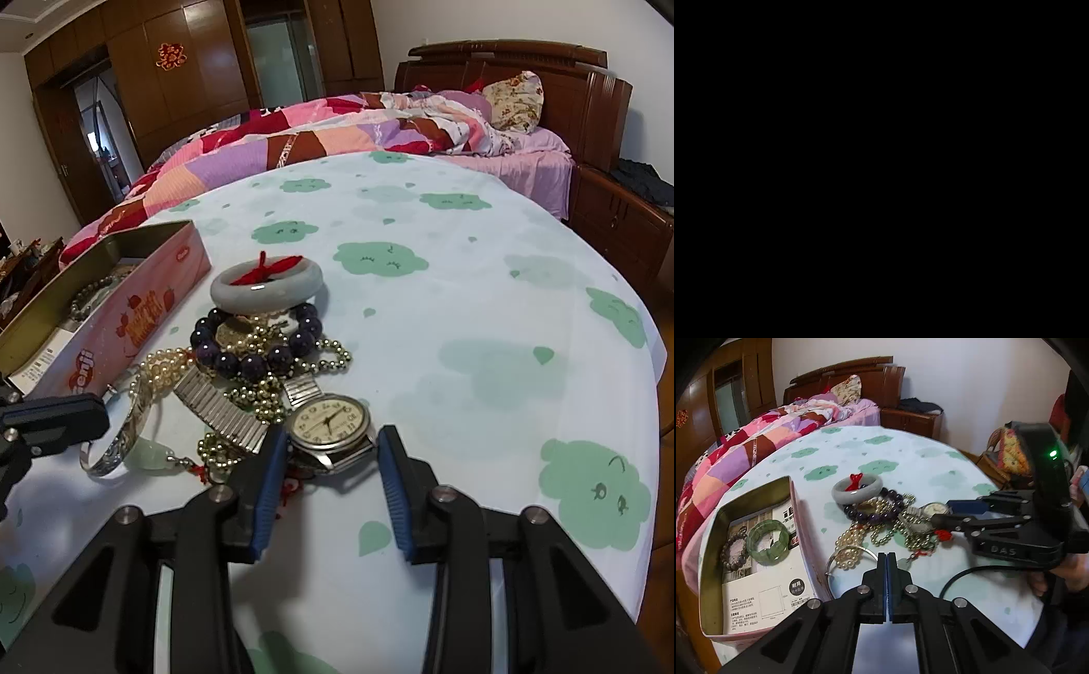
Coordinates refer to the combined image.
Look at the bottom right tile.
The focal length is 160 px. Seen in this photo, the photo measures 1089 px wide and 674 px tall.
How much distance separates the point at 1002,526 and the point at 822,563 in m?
0.181

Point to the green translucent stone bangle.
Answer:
(768,542)

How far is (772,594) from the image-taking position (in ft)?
0.398

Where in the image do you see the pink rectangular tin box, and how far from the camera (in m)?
(795, 503), 0.166 m

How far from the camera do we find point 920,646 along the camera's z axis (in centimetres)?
4.6

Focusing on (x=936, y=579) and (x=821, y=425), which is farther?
(x=821, y=425)

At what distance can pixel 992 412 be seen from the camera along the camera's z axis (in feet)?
3.436

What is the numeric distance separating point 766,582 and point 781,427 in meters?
1.026

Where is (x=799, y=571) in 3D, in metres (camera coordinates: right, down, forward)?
(-0.091, 0.059, 0.147)

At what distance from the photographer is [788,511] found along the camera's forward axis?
0.202 metres

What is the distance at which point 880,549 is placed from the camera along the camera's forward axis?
0.169 m

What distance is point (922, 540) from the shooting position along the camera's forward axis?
0.170 metres

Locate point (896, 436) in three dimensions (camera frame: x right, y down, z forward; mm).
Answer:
(30, -205, 369)

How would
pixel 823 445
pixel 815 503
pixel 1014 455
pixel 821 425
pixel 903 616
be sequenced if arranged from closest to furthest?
1. pixel 903 616
2. pixel 815 503
3. pixel 823 445
4. pixel 1014 455
5. pixel 821 425

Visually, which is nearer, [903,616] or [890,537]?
[903,616]

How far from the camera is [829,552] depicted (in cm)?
16.6

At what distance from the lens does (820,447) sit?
1.121 ft

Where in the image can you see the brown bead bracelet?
[734,551]

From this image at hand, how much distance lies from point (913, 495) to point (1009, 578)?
173 millimetres

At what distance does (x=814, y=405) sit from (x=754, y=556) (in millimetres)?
1386
